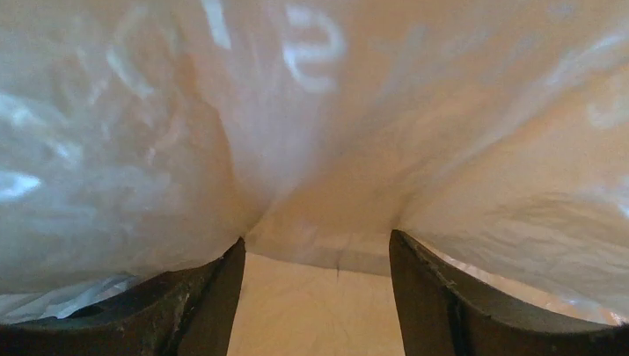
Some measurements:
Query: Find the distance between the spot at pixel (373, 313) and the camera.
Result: Its depth is about 16.0cm.
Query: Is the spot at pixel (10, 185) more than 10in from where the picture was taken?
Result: No.
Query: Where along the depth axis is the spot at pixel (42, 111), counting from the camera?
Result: Looks like 13.6cm.
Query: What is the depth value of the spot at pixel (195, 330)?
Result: 9.2cm, roughly.
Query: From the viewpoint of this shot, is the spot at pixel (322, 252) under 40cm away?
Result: Yes.
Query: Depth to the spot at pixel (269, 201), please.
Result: The camera is 15.5cm from the spot at pixel (269, 201).
